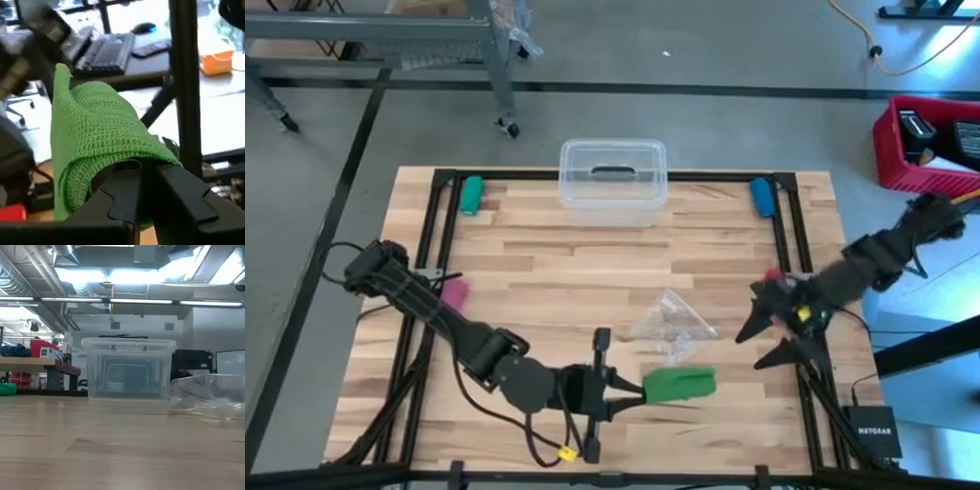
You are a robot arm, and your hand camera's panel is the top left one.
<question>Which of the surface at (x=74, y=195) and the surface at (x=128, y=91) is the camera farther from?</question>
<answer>surface at (x=128, y=91)</answer>
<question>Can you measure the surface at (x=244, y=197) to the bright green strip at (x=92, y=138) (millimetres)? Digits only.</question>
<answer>599</answer>
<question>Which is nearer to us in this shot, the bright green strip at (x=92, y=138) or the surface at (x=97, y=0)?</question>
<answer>bright green strip at (x=92, y=138)</answer>
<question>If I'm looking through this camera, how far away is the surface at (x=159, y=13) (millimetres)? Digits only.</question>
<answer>3200</answer>
